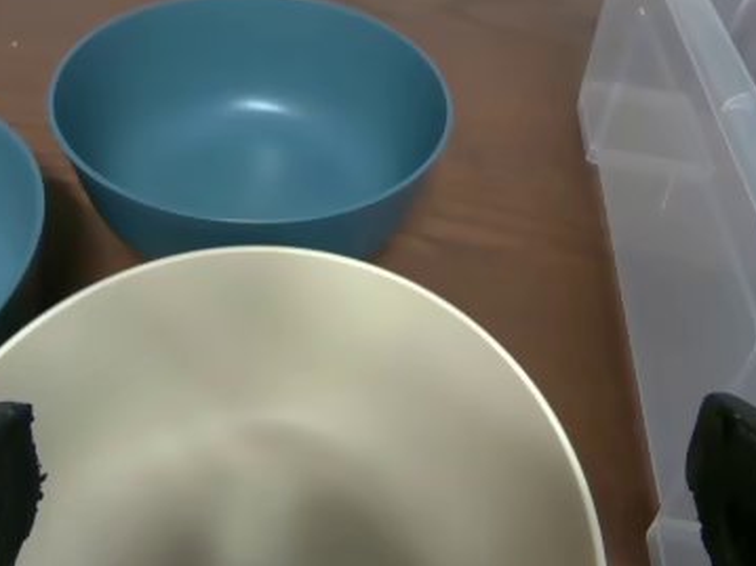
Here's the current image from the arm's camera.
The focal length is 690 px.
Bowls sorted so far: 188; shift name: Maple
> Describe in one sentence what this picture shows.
A large cream bowl sits in front of two blue bowls on a brown wood-look surface, with a clear plastic container to the right and dark gripper fingertips at the edges.
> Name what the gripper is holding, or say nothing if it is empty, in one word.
Nothing
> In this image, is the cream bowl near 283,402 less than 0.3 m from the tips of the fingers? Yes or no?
Yes.
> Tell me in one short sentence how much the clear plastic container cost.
I can't tell its price from the photo.
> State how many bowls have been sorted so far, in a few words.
188 bowls
